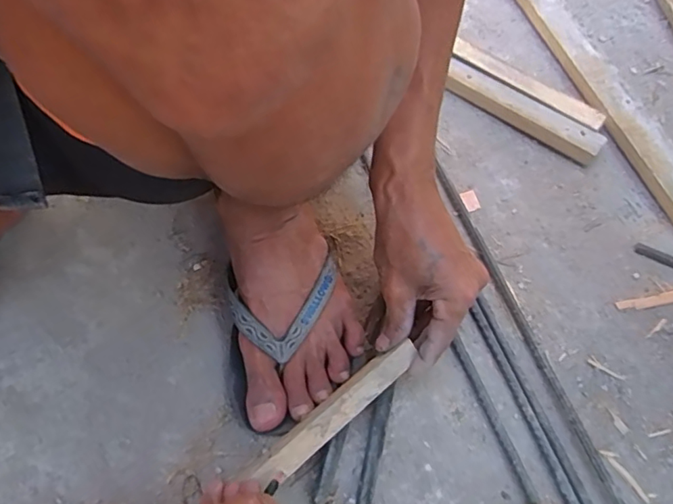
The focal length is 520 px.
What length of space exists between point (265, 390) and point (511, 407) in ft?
0.701

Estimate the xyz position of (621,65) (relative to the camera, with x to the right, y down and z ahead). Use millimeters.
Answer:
(360, -235, 639)

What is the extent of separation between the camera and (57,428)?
46.8 cm

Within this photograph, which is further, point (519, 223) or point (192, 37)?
point (519, 223)

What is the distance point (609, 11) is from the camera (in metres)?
0.694

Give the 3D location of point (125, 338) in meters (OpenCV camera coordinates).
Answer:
(-0.200, 0.083, 0.507)

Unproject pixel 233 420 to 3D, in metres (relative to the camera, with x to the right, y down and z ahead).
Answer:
(-0.090, 0.148, 0.463)

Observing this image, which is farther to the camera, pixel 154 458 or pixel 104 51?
pixel 154 458

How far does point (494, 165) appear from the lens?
584 mm

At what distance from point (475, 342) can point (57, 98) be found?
0.401 meters

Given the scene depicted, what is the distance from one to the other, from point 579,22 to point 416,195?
0.444m

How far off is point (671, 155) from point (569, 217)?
138mm

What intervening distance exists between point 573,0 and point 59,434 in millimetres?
799

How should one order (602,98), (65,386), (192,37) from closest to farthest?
1. (192,37)
2. (65,386)
3. (602,98)

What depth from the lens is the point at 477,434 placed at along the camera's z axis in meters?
0.439

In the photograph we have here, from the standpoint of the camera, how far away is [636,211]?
1.787 ft

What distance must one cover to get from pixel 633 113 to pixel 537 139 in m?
0.111

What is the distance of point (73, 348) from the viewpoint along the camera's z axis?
1.657ft

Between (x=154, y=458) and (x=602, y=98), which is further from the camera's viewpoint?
(x=602, y=98)

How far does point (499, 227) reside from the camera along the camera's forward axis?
0.543 meters

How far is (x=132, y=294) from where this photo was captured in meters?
0.529

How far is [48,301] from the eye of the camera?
0.529 m

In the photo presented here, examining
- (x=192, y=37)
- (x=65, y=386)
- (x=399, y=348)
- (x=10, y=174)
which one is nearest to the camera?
(x=192, y=37)
